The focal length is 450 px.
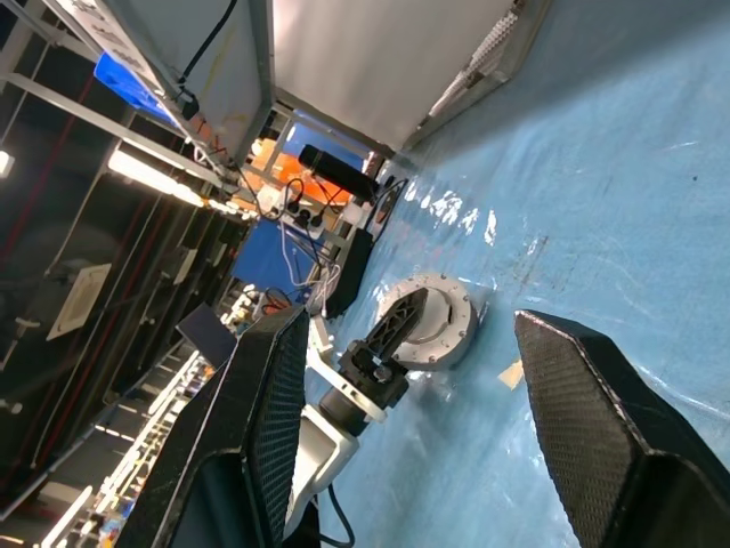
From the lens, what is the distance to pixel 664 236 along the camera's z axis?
0.801ft

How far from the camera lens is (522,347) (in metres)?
0.10

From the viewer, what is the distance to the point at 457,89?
34.81 inches

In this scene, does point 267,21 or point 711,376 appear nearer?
point 711,376

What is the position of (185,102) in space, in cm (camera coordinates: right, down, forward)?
(-22.5, -22.6, 57.3)

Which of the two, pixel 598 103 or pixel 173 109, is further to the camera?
pixel 173 109

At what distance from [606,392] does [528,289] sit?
29.2 cm

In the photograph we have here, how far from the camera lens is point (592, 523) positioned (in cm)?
7.1

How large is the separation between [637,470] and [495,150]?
0.54m

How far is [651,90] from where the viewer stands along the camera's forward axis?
1.027ft

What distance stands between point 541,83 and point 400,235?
0.37m

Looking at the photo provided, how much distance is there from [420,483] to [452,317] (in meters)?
0.14

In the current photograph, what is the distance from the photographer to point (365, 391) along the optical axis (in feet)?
1.24

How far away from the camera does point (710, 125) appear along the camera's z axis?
0.25 metres

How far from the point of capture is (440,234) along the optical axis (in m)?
0.60

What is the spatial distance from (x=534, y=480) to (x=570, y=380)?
206 millimetres

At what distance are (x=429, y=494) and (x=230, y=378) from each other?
0.32 metres

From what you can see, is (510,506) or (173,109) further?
(173,109)

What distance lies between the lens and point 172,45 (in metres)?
0.46

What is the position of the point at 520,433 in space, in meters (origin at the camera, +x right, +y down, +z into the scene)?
(0.100, 0.097, 0.279)

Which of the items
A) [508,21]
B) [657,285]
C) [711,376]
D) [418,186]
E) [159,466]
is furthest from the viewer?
[418,186]

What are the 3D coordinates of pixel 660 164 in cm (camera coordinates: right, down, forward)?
(18.4, -6.9, 27.2)

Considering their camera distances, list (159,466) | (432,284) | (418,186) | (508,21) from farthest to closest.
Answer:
(418,186) > (508,21) > (432,284) > (159,466)
